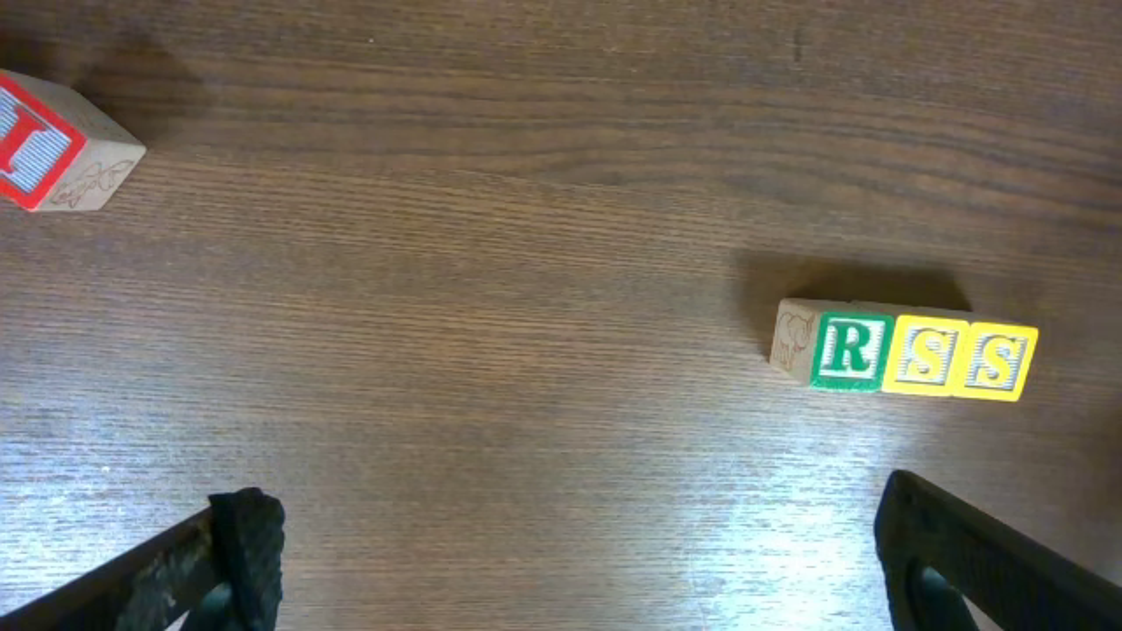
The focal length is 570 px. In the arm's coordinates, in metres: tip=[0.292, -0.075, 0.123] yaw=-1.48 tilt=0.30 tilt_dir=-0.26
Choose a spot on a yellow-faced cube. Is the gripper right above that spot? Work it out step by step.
Yellow-faced cube: pixel (1000, 349)
Spot straight below the gripper: (523, 343)
Offset right in the image ≈ 0.183 m
Offset up in the image ≈ 0.001 m
Image right, in the arm's axes = (cos(yaw), sin(yaw)) = (cos(-1.48), sin(-1.48)) = (0.091, -0.996)
Image up, in the arm's axes = (-sin(yaw), cos(yaw)) = (0.996, 0.091)
Move = offset right × image right + offset up × image up = 0.183 × (0.091, -0.996) + 0.001 × (0.996, 0.091) = (0.018, -0.182) m
Target = tip + move = (0.292, -0.075) + (0.018, -0.182) = (0.310, -0.257) m
Distance to move = √(0.018² + (-0.182)²) = 0.183 m
Lined up (within 0.02 m)? 0.183 ≥ 0.02, so no
